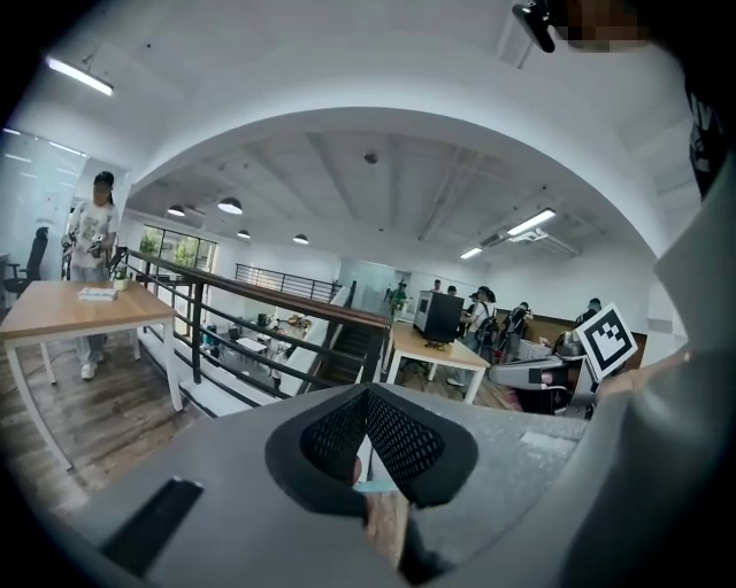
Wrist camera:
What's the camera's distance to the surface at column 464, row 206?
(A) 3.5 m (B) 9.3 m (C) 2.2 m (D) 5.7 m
A
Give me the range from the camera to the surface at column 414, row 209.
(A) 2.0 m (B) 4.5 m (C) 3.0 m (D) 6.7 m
B
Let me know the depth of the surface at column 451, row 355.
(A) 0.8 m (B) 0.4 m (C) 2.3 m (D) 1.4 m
D
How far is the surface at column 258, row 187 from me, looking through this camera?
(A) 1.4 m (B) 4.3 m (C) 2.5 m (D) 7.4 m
B
